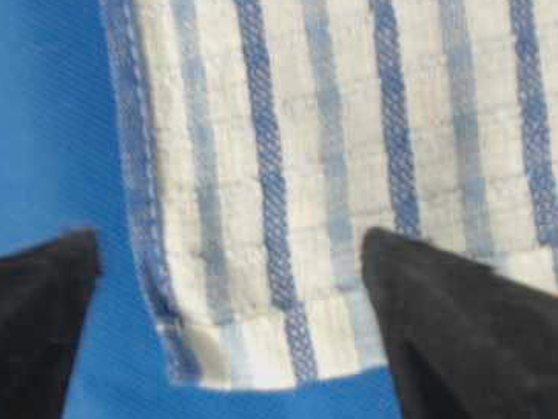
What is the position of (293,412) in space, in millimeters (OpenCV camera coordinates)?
(3, 42, 206)

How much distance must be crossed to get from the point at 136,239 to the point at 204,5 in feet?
0.164

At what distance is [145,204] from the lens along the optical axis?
206mm

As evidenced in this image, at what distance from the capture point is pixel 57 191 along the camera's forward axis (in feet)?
0.700

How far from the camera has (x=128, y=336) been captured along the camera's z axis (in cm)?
21.3

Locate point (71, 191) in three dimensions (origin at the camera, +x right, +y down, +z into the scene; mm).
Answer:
(-44, -4, 213)

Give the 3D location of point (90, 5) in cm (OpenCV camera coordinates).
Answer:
(-4.0, -4.3, 20.9)

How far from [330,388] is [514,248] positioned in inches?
1.81

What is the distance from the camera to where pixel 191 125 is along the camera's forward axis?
0.205 m

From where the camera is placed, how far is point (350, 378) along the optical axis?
204 mm

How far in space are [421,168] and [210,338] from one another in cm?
5.5

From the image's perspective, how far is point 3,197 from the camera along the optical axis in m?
0.216

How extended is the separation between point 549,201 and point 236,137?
0.062 meters

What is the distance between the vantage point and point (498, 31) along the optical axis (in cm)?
19.4

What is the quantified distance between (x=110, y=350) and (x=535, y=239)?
0.298 feet

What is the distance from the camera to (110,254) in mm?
212

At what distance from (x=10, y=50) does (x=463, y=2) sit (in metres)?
0.095

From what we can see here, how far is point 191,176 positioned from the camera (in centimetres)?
20.4
